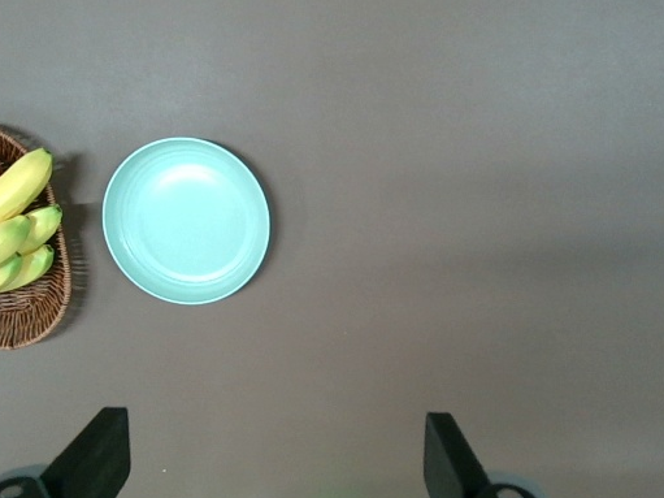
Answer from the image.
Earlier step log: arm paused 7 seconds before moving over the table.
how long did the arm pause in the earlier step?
7 seconds
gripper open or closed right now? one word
open
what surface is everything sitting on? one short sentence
Everything is on a plain grey surface.
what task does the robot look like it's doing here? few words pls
probably moving fruit to a dish
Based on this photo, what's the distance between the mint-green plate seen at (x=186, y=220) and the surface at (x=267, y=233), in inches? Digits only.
4.0
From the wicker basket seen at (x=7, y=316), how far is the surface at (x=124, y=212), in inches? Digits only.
8.4
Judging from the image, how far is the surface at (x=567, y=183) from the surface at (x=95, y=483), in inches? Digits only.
23.5
